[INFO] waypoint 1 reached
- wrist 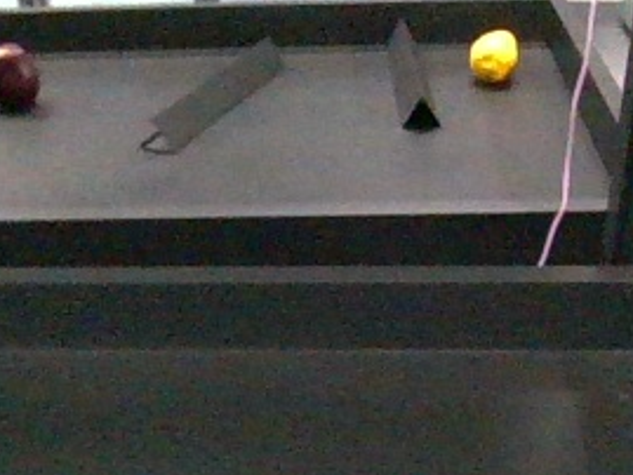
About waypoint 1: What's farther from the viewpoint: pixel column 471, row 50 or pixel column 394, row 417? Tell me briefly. pixel column 471, row 50
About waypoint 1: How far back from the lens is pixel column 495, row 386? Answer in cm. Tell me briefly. Pixel column 495, row 386 sits about 75.5 cm away.
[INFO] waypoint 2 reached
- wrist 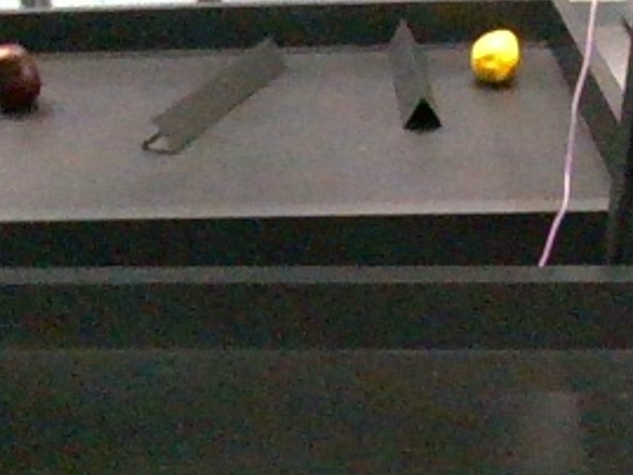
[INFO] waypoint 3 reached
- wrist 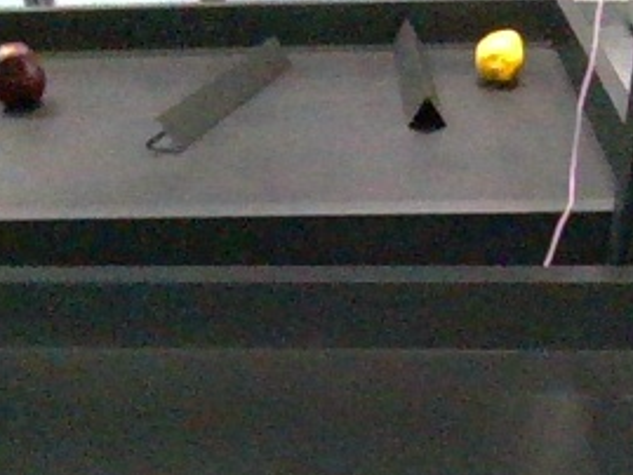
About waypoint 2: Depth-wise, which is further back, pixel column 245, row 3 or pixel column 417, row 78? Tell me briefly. Pixel column 245, row 3, I'd say.
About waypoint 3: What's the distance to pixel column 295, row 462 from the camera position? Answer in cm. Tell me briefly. Close to 68.3 cm.
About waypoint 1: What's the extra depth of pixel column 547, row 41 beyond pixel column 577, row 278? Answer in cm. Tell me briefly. by 69.1 cm
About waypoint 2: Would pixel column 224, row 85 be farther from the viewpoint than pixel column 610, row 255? yes
